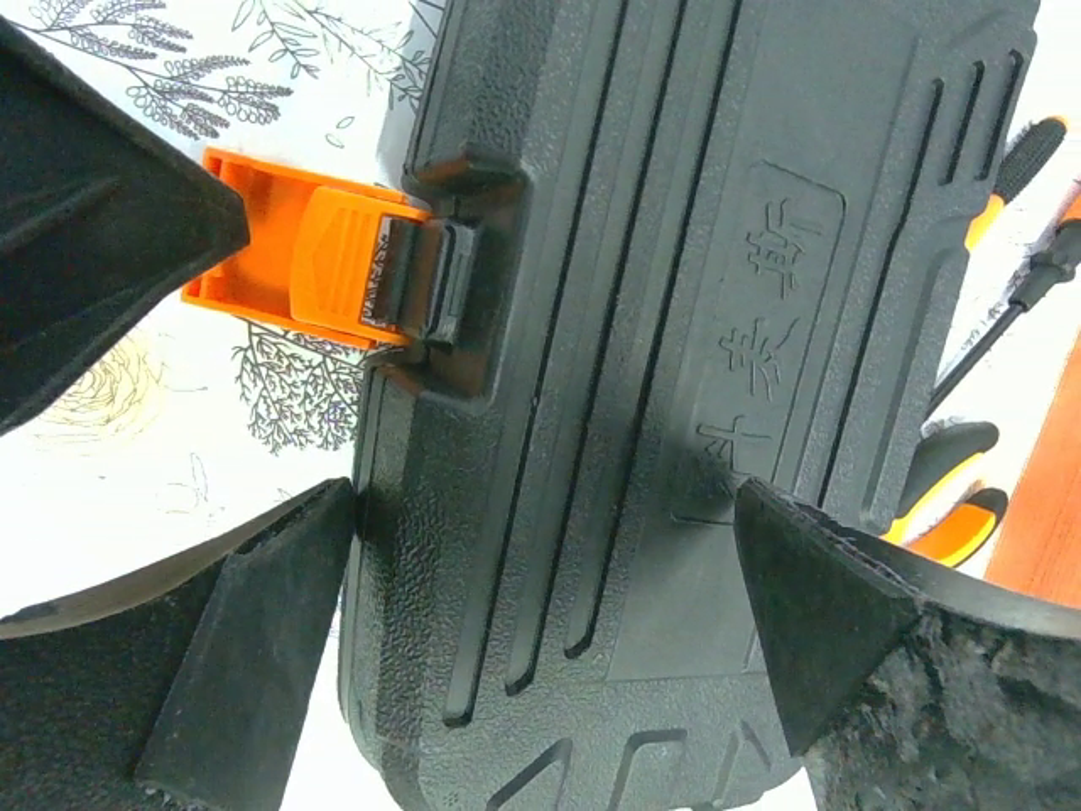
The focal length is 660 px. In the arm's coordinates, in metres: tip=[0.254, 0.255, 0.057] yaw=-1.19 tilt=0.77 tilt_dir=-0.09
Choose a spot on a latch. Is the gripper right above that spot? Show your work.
Latch: pixel (304, 255)
Going straight down, the gripper lands at: (543, 495)
Offset right in the image ≈ -0.046 m
Offset up in the image ≈ 0.053 m
Image right, in the arm's axes = (cos(yaw), sin(yaw)) = (cos(-1.19), sin(-1.19)) = (0.372, -0.928)
Image up, in the arm's axes = (-sin(yaw), cos(yaw)) = (0.928, 0.372)
Move = offset right × image right + offset up × image up = -0.046 × (0.372, -0.928) + 0.053 × (0.928, 0.372) = (0.032, 0.062) m
Goal = tip + move = (0.254, 0.255) + (0.032, 0.062) = (0.286, 0.317) m
Distance to move = √(0.032² + 0.062²) = 0.070 m
Lined up (within 0.02 m)? 0.070 ≥ 0.02, so no
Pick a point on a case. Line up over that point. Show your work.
Case: pixel (676, 255)
Going straight down, the gripper lands at: (543, 495)
Offset right in the image ≈ 0.023 m
Offset up in the image ≈ 0.051 m
Image right, in the arm's axes = (cos(yaw), sin(yaw)) = (cos(-1.19), sin(-1.19)) = (0.372, -0.928)
Image up, in the arm's axes = (-sin(yaw), cos(yaw)) = (0.928, 0.372)
Move = offset right × image right + offset up × image up = 0.023 × (0.372, -0.928) + 0.051 × (0.928, 0.372) = (0.056, -0.002) m
Goal = tip + move = (0.254, 0.255) + (0.056, -0.002) = (0.310, 0.253) m
Distance to move = √(0.056² + (-0.002)²) = 0.056 m
Lined up already (within 0.02 m)? 0.056 ≥ 0.02, so no
